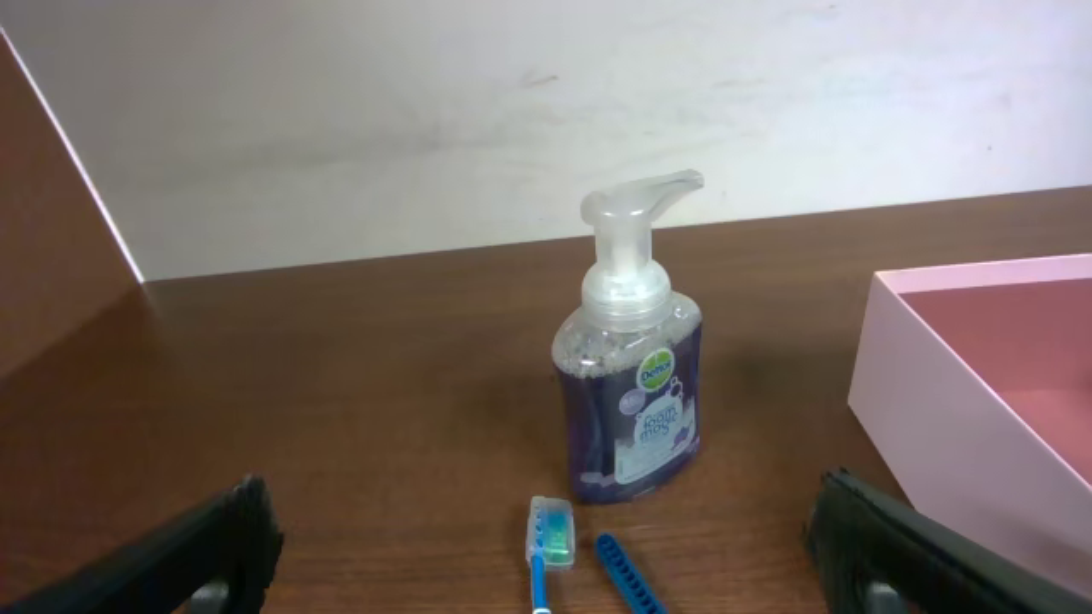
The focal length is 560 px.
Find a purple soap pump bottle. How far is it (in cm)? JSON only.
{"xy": [627, 340], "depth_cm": 25.5}
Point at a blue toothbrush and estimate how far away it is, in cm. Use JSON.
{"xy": [551, 529], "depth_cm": 27.8}
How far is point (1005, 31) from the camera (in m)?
0.508
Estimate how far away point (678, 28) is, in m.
0.520
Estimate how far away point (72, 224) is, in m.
0.599
